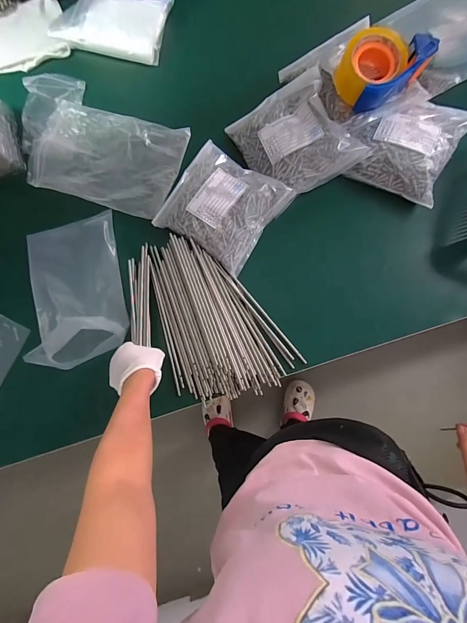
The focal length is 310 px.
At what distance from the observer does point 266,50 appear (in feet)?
2.14

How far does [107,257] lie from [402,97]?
0.60 m

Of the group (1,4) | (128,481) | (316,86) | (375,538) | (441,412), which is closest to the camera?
(375,538)

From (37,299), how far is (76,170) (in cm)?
26.8

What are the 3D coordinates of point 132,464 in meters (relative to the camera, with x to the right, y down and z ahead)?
(-0.103, 0.156, 0.314)

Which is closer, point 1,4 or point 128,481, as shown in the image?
point 128,481

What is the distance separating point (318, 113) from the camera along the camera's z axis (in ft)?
1.75

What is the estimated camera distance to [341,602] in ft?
0.58

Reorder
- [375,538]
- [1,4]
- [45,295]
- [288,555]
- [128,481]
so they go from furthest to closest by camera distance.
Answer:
[1,4], [45,295], [128,481], [375,538], [288,555]

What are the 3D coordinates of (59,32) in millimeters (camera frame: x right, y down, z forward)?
(-360, -577, 639)

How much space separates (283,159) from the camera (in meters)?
0.54

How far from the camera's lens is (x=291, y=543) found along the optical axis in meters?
0.22

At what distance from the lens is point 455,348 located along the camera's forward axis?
130.8cm

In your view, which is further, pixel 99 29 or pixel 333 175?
pixel 99 29

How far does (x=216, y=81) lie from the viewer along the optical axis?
2.209 feet

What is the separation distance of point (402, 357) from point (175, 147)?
1375mm

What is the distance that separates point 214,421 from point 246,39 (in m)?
1.08

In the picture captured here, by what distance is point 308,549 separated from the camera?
209mm

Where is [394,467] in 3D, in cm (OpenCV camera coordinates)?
(21.4, 20.7, 41.1)

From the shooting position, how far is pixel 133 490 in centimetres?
29.2

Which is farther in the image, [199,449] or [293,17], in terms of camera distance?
[199,449]

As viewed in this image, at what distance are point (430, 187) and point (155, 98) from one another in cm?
60.4

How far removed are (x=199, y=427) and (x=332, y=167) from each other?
932 mm
